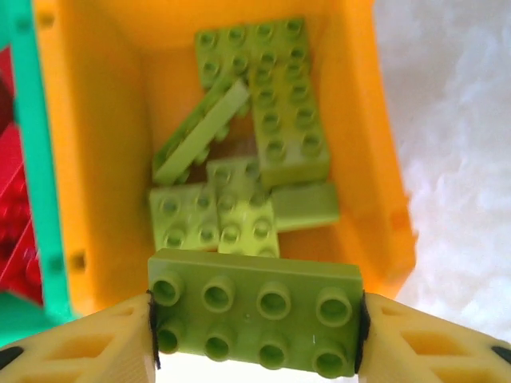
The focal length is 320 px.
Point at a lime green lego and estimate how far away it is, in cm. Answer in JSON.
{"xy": [274, 313], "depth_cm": 8.2}
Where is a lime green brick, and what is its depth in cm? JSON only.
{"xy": [229, 49], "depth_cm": 17.4}
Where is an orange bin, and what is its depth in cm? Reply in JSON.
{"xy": [117, 57], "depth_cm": 15.4}
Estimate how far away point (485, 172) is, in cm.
18.2
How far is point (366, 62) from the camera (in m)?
0.109
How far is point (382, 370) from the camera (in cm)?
7.2
